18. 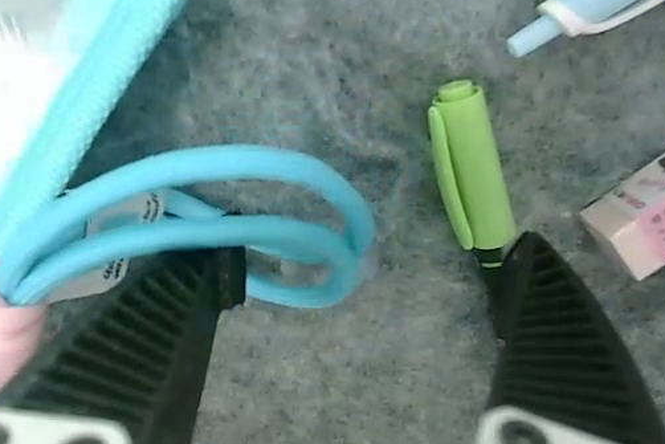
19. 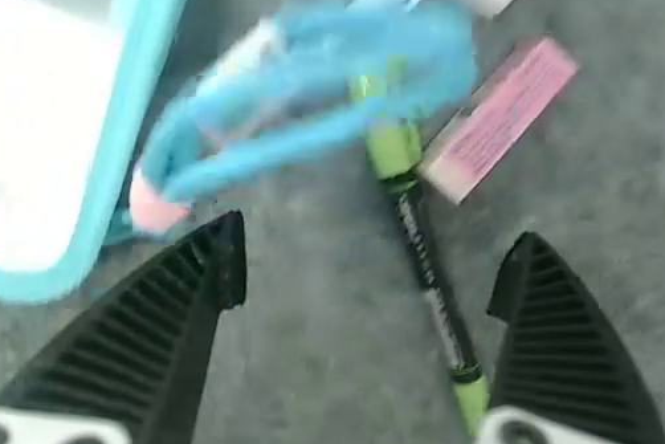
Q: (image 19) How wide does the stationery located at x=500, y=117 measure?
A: roughly 1.9cm
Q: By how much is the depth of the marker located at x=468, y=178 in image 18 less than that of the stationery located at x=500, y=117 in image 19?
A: 4.8cm
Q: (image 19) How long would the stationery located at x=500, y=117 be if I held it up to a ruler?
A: roughly 6.0cm
